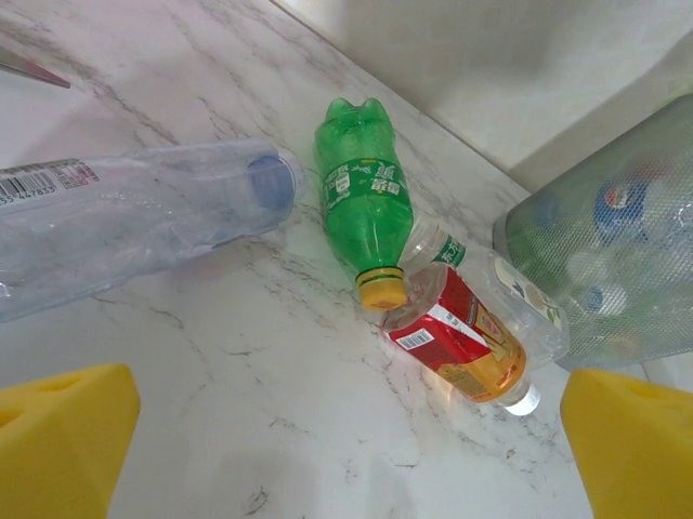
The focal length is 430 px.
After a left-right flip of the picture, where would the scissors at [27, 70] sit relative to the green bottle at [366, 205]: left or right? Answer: Right
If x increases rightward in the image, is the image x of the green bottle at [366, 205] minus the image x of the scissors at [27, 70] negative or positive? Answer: Positive
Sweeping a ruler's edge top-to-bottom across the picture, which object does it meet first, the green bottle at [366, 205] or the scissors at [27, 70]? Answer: The scissors
